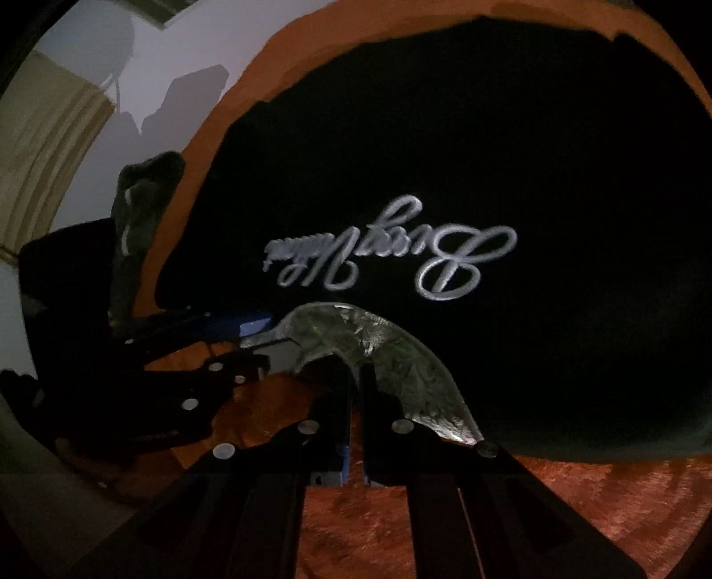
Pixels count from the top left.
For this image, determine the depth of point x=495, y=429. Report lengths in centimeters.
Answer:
10 cm
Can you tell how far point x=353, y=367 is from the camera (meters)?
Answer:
0.13 m
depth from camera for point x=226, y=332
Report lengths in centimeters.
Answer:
15 cm
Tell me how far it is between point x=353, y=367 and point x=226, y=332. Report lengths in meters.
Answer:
0.08 m
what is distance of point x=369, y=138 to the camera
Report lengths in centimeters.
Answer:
17 cm
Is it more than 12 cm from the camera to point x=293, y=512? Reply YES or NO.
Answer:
NO
